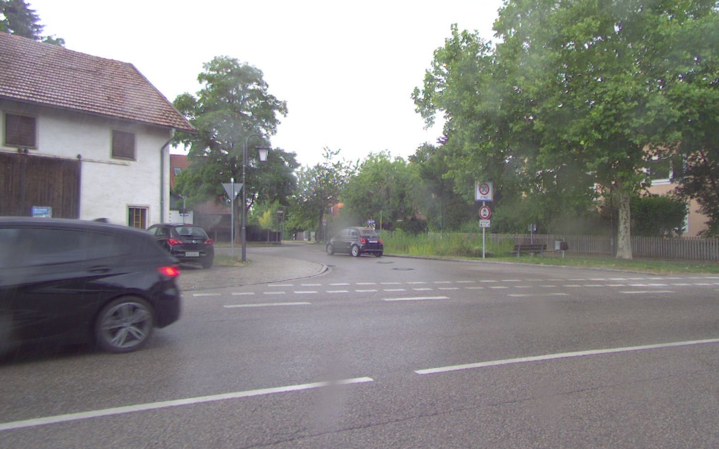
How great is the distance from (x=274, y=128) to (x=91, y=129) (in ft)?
80.8

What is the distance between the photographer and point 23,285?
446cm

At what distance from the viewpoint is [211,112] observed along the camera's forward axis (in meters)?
34.3

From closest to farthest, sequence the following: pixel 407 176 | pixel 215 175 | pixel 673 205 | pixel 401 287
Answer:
1. pixel 401 287
2. pixel 673 205
3. pixel 215 175
4. pixel 407 176

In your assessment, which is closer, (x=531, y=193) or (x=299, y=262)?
(x=299, y=262)

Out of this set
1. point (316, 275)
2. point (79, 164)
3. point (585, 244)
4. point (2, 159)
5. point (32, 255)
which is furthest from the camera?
point (585, 244)

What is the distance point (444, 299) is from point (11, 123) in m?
15.2

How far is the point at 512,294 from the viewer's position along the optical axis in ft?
32.2

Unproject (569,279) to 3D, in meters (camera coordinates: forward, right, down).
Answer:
(12.68, 5.48, 1.39)

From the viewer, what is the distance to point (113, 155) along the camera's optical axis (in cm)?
1759

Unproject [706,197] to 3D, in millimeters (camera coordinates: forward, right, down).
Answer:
(20381, 14436, -1089)

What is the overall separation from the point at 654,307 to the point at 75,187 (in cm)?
1752

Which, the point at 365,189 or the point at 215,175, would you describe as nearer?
the point at 215,175

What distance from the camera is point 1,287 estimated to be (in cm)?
439

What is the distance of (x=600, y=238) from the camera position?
84.6ft

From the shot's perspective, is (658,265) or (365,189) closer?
(658,265)

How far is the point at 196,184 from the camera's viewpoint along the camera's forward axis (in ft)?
123

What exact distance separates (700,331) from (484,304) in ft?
10.3

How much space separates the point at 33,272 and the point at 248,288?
5395mm

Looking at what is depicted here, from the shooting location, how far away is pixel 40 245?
498 centimetres

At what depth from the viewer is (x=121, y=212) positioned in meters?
17.9

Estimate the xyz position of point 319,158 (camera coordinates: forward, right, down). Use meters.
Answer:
(45.13, -3.82, -6.08)

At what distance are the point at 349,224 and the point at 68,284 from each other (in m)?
54.6
